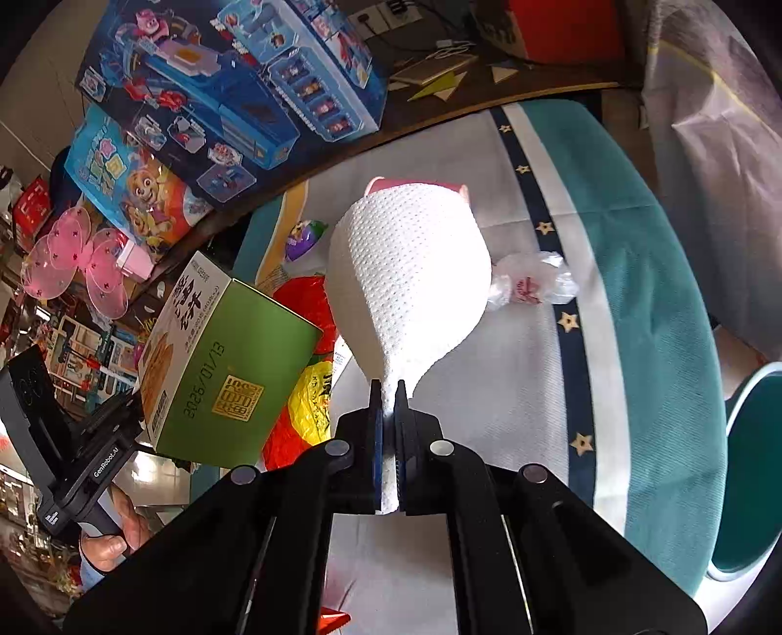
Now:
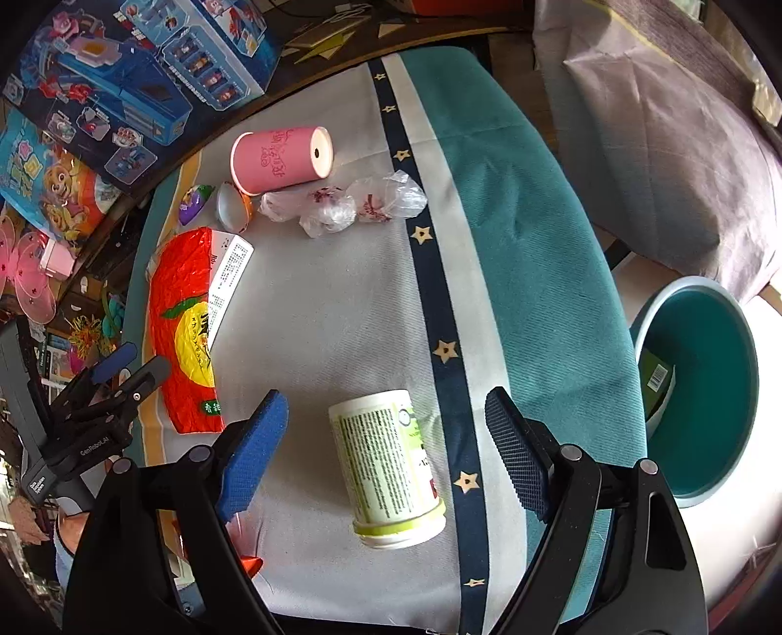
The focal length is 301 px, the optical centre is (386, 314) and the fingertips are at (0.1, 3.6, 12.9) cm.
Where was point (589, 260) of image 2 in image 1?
[707, 359]
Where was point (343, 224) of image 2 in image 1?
[497, 304]
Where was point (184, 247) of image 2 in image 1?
[304, 294]
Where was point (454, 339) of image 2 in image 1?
[590, 433]
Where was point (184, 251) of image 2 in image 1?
[305, 298]
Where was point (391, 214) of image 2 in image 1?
[545, 299]
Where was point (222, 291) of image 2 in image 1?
[345, 348]
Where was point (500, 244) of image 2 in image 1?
[638, 341]
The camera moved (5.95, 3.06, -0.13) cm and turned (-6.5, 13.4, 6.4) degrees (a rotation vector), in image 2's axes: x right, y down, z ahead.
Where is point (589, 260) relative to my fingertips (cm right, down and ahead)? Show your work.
In image 1: (707, 359)
Lens distortion: too large to triangulate
Depth ≈ 17.8 cm
Right of the camera ≈ 14.5 cm
Down from the camera ≈ -3.9 cm
Offset = (right, down, depth) - fingertips = (14.5, -3.9, 17.8) - (0.1, 3.6, 12.9) = (14.4, -7.5, 4.9) cm
If I closed now, would that point be between the fingertips? no
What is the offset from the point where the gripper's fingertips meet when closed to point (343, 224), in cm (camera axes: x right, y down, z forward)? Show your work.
In image 1: (497, 304)
Lens distortion: too large to triangulate
Depth ≈ 21.4 cm
Right of the camera ≈ -3.2 cm
Down from the camera ≈ -6.7 cm
Offset = (right, down, depth) - fingertips = (-3.2, -6.7, 21.4) - (0.1, 3.6, 12.9) = (-3.3, -10.3, 8.5) cm
If I closed now, would that point be between the fingertips? no
